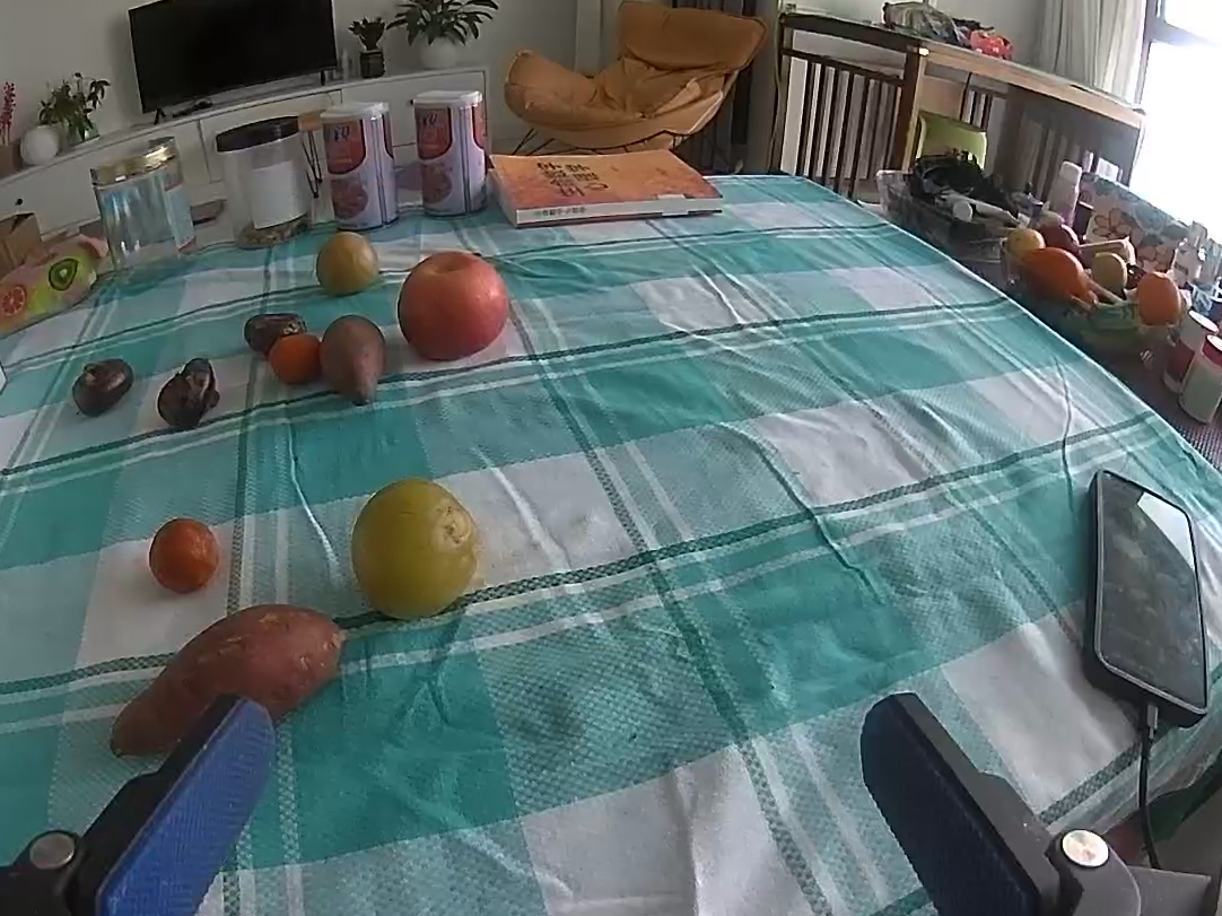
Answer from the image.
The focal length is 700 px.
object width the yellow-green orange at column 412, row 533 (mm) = 47
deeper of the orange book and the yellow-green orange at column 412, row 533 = orange book
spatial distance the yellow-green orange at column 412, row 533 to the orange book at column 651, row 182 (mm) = 519
